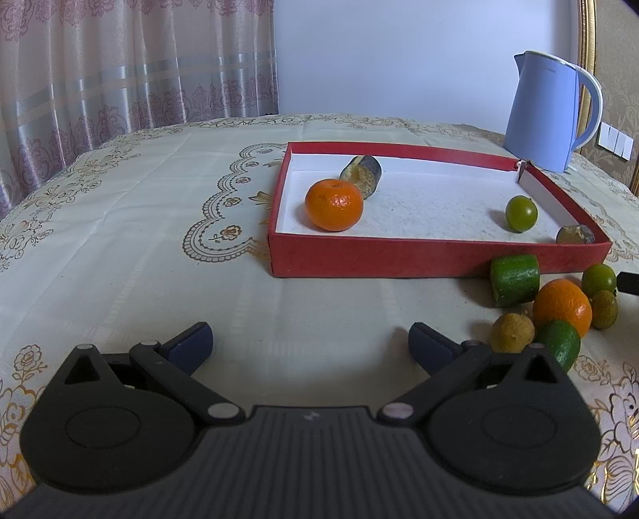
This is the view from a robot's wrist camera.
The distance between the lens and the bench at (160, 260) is 20.4 centimetres.
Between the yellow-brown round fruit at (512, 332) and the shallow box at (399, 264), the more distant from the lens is the shallow box.
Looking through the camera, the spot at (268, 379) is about 13.2 centimetres away.
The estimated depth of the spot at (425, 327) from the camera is 12.4 centimetres.
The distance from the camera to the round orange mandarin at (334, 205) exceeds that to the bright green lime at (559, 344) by 10.5 centimetres.
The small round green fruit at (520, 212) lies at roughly 22.3 centimetres from the camera.
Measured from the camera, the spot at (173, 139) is 46.9 centimetres away.
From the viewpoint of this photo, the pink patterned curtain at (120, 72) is 57.8 centimetres away.
